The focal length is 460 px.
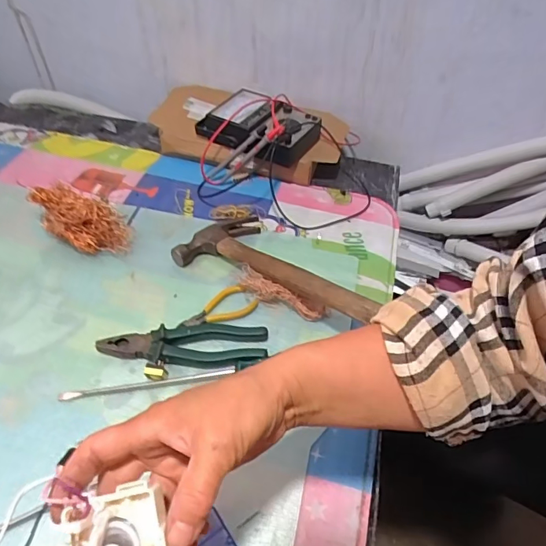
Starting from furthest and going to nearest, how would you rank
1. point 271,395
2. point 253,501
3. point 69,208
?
point 69,208 > point 253,501 > point 271,395

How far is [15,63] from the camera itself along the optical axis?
88.2cm

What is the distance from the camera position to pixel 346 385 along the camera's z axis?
1.039 ft

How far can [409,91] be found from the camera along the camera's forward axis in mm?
815

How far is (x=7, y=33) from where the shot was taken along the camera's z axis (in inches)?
32.95

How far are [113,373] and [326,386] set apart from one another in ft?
1.02

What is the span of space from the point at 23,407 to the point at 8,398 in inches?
0.87

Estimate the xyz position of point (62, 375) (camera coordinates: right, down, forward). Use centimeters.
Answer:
(-23.8, 11.6, 52.5)

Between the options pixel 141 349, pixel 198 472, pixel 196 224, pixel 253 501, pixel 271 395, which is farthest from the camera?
pixel 196 224

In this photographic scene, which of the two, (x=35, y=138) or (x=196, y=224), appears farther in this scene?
(x=35, y=138)

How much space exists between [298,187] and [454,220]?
333mm

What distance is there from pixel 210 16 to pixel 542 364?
2.368 feet

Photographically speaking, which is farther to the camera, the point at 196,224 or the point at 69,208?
the point at 196,224

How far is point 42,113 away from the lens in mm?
861

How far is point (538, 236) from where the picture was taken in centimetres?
27.3

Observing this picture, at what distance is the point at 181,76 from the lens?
86.1 centimetres

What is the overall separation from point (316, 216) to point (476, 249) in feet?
1.26

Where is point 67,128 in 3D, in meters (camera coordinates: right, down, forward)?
(-0.373, -0.264, 0.842)

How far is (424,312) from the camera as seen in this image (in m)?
0.32

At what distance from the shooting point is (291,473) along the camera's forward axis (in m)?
0.46

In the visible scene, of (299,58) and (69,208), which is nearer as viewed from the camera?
(69,208)

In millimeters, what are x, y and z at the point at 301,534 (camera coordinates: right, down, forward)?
(27, 242, 429)

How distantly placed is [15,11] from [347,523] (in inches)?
36.77
